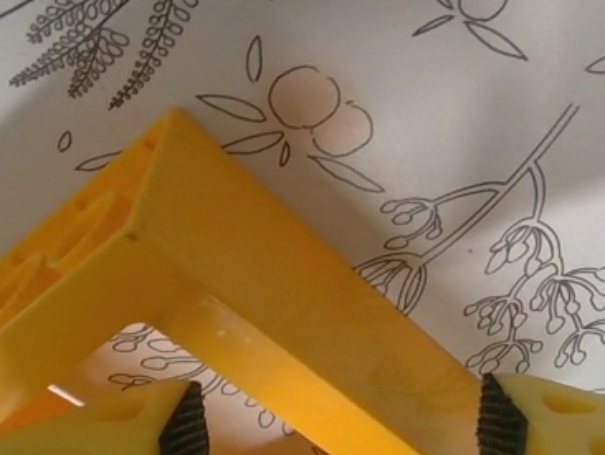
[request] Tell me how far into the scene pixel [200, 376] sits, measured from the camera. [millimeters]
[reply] 130 millimeters
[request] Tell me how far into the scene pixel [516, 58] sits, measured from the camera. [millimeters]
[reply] 91 millimeters
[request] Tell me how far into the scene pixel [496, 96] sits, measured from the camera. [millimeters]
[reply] 95 millimeters
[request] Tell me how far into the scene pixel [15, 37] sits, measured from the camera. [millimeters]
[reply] 90 millimeters
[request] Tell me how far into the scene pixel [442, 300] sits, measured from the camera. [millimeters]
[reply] 118 millimeters
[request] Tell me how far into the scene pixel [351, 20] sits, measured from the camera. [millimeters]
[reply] 88 millimeters
